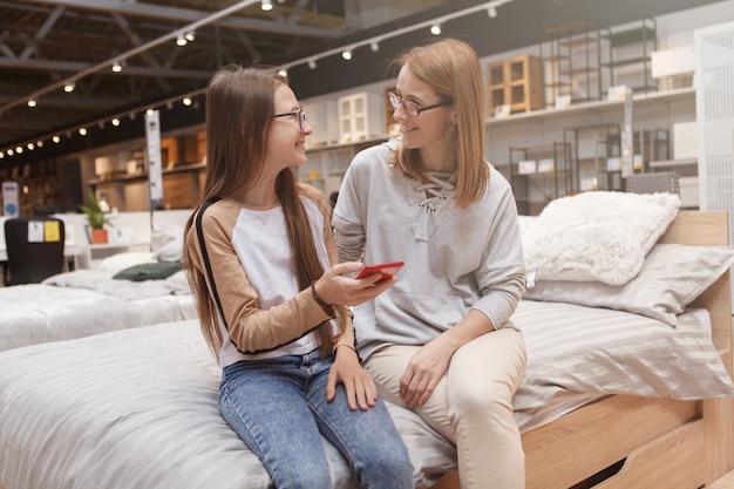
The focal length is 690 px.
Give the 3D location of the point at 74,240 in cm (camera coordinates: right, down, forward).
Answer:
(-292, -4, 684)

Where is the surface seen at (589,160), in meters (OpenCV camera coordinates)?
(1.97, -0.75, 6.08)

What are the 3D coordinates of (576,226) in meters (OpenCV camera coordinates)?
(0.75, -0.06, 2.47)

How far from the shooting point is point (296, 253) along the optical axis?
1502 mm

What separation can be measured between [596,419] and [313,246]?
884mm

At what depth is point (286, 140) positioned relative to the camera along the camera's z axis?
4.93 feet

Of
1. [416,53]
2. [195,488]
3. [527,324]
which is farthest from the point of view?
[527,324]

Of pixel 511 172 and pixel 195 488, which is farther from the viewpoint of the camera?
pixel 511 172

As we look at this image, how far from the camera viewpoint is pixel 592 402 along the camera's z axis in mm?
1814

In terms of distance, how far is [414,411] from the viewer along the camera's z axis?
1.49 meters

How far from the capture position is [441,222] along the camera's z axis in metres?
1.67

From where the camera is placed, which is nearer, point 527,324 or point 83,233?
point 527,324

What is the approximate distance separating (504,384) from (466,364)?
88 mm

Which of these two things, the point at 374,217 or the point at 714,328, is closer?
the point at 374,217

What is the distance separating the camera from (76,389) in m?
1.65

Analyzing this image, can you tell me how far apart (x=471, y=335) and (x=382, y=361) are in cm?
21

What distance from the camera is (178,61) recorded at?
37.2 ft

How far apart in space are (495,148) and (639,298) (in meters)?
4.84

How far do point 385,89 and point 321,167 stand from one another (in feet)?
4.32

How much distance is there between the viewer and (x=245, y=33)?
9.86m

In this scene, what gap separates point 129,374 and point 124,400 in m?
0.24

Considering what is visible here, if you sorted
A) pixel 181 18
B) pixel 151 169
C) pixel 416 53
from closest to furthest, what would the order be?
pixel 416 53 → pixel 151 169 → pixel 181 18

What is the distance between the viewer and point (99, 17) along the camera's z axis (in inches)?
337
